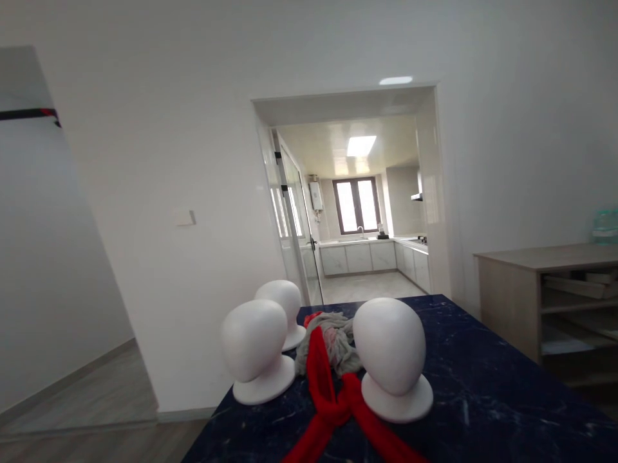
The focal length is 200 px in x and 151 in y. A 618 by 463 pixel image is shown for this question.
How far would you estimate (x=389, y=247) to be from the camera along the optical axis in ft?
12.46

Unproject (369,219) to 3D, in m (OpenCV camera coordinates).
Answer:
(1.272, -0.346, 4.123)

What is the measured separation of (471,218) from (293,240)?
3.306 ft

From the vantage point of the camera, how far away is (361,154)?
247.1 cm

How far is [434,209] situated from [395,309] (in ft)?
2.76

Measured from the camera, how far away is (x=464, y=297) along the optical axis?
0.96 meters

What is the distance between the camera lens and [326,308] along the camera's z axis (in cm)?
104.5

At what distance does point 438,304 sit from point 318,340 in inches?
23.35

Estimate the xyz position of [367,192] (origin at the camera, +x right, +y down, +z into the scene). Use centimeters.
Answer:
(120.1, -106.9, 407.3)

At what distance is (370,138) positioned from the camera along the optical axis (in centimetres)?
212.8

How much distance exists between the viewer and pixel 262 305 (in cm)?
58.0

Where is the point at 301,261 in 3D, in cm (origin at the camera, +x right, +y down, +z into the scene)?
(-4.9, 26.5, 137.1)

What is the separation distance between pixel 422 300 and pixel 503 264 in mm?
425

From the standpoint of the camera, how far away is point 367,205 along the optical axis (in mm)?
4125

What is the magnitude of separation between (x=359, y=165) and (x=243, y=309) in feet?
13.09

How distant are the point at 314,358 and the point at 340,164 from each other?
3.87 metres

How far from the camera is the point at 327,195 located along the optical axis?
169.06 inches

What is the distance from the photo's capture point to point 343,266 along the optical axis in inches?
155.75
